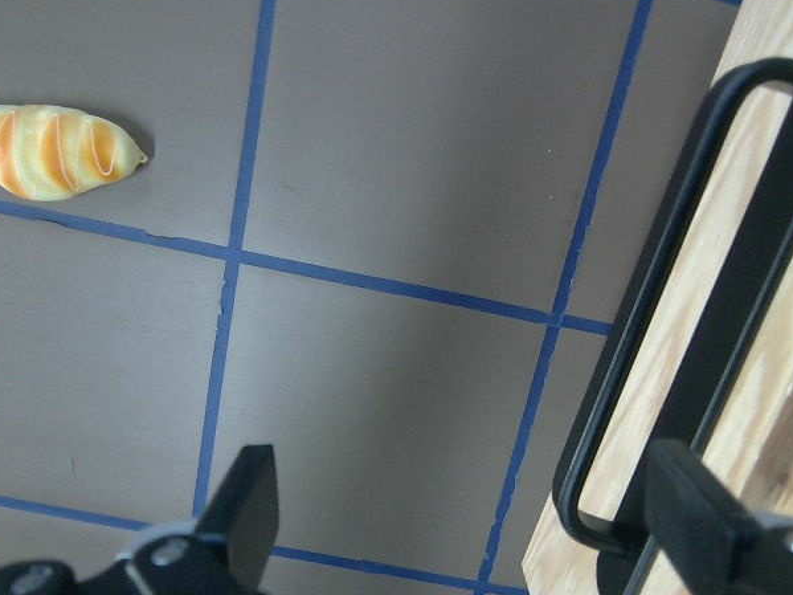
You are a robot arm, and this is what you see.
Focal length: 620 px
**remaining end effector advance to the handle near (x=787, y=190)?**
The handle near (x=787, y=190) is 60 mm ahead.

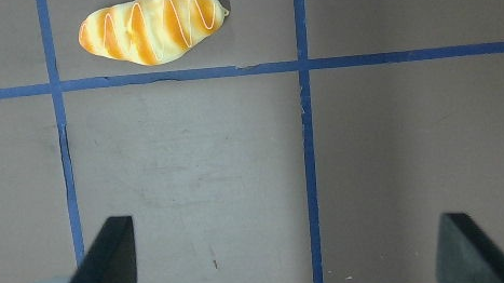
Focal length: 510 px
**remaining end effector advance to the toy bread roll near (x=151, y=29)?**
The toy bread roll near (x=151, y=29) is 294 mm ahead.

